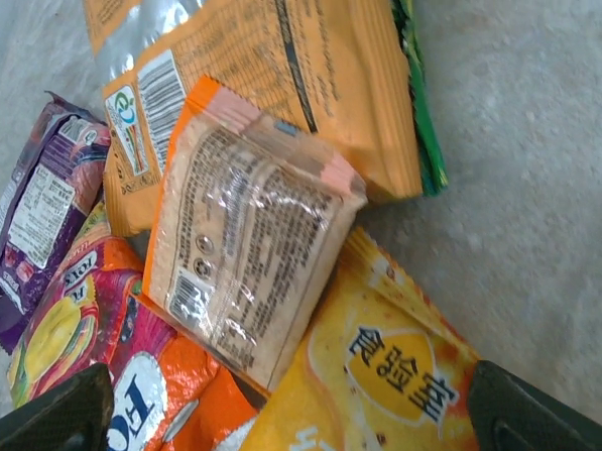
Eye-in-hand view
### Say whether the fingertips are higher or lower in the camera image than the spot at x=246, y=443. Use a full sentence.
In the camera image, the fingertips appear higher than the spot at x=246, y=443.

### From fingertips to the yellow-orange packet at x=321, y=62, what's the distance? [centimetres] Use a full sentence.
Distance from the claw tips to the yellow-orange packet at x=321, y=62 is estimated at 8.4 centimetres.

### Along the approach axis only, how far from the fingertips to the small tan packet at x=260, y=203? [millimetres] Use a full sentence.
Along the tool axis, the small tan packet at x=260, y=203 sits beyond the tool tip by 39 millimetres.

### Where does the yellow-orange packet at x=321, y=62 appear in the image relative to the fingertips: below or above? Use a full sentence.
In the image, the yellow-orange packet at x=321, y=62 is above the fingertips.

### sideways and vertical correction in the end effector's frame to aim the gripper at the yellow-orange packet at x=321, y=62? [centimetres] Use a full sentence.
The alignment correction needed for the yellow-orange packet at x=321, y=62 in gripper coordinates is 0.8 centimetres right and 6.9 centimetres up.

